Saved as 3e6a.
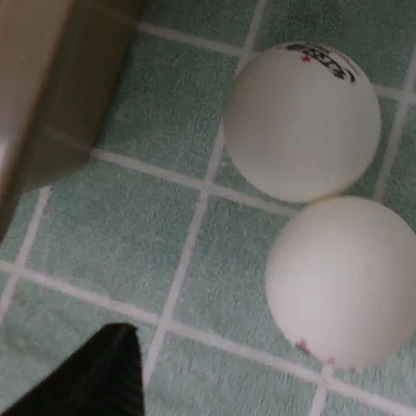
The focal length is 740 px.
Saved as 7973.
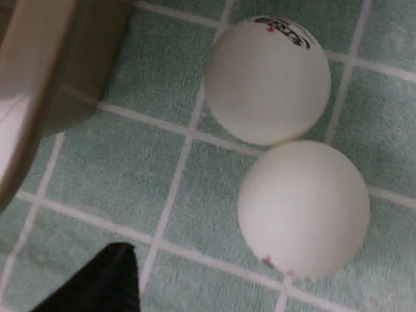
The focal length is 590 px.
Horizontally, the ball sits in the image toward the right.
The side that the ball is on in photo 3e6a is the right.
